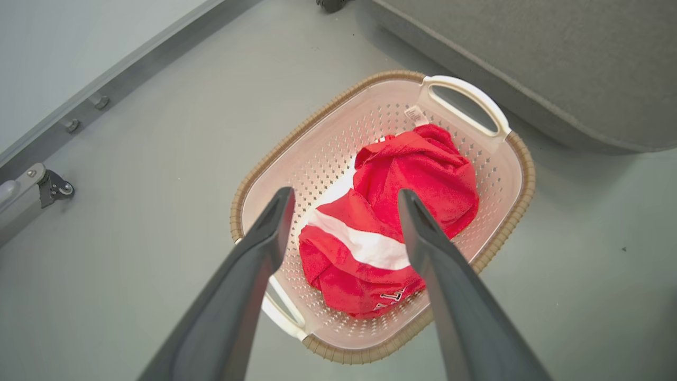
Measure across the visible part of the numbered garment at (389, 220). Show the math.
Physical span ≈ 25.8 cm
Edge pixels: (324, 300), (453, 144)
Apparent span = √((453 - 324)² + (300 - 144)²) = 202 px
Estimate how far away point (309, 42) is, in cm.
58.0
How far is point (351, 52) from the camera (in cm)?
54.8
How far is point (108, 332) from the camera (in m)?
0.411
